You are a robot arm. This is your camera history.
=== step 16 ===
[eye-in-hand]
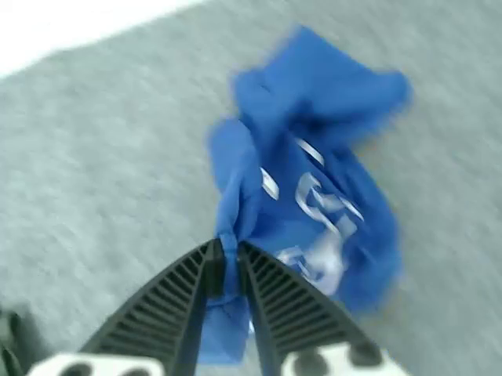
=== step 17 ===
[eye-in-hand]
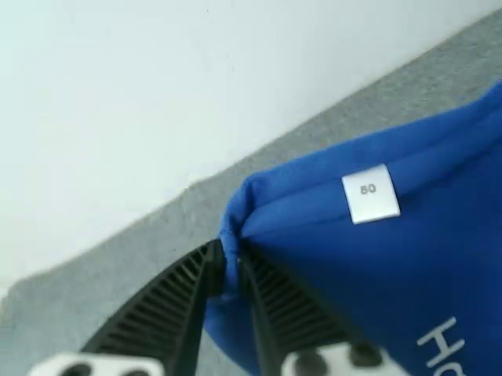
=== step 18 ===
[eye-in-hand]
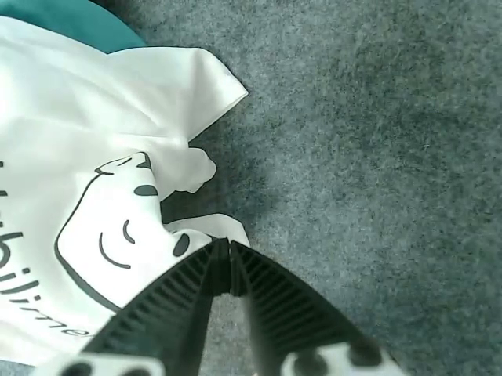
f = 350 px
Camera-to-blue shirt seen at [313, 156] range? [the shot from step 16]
26.0 cm
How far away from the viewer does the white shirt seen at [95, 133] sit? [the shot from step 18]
16.7 cm
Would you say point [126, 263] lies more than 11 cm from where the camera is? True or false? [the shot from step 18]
true
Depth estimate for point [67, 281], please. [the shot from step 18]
15.6 cm
